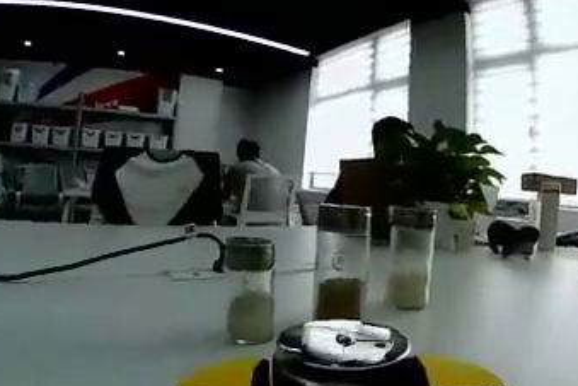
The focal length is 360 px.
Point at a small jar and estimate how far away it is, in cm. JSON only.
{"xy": [343, 224], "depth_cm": 34.3}
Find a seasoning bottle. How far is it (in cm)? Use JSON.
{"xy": [340, 374], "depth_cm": 9.2}
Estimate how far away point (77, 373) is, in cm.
17.6
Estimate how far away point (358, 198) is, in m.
1.148
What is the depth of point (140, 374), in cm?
20.2
